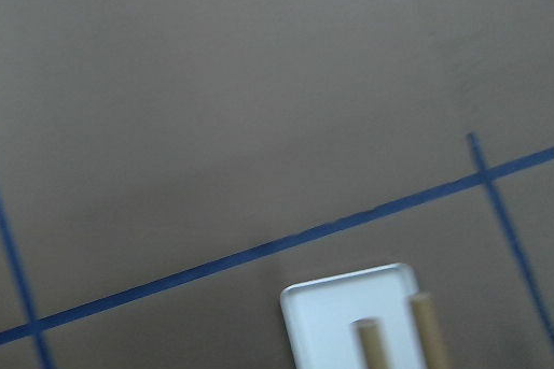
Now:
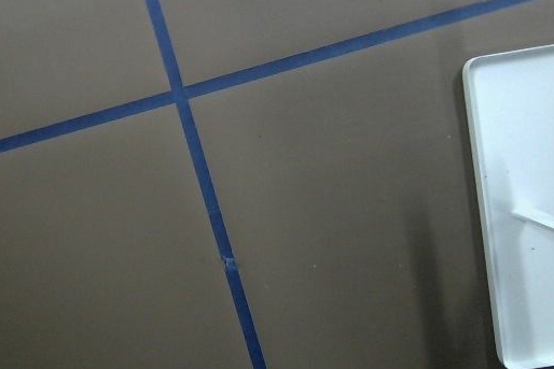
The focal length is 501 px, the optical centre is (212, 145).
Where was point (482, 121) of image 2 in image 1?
[305, 342]
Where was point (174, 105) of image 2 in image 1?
[29, 337]
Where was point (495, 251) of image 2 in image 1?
out of view
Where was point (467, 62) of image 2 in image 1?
[284, 290]
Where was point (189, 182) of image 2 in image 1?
out of view
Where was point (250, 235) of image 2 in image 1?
out of view
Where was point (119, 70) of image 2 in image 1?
out of view
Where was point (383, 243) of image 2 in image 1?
out of view
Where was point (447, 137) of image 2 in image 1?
[275, 358]
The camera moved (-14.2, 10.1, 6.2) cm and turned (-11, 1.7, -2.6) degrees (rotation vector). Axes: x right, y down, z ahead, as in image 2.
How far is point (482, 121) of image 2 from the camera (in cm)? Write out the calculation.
In image 1: (305, 342)
Lens distortion: small
Without the rotation = (305, 342) rotated by (11, -1.7, 2.6) degrees = (279, 240)
Parallax in x = 279 - 482 = -203 px
Pixels from centre = 279 - 212 = 67 px
Depth = (focal length * move right - pixels from centre * move ahead) / parallax = (501 * (-14.2) - 67 * 6.2) / (-203) = (-7114.2 - 415.4) / (-203) = -7529.6 / (-203) = 37.1 cm
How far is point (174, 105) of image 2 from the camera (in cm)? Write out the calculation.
In image 1: (29, 337)
Lens distortion: small
Without the rotation = (29, 337) rotated by (11, -1.7, 2.6) degrees = (16, 226)
Parallax in x = 16 - 174 = -158 px
Pixels from centre = 16 - 212 = -196 px
Depth = (focal length * move right - pixels from centre * move ahead) / parallax = (501 * (-14.2) - (-196) * 6.2) / (-158) = (-7114.2 - (-1215.2)) / (-158) = -5899 / (-158) = 37.3 cm
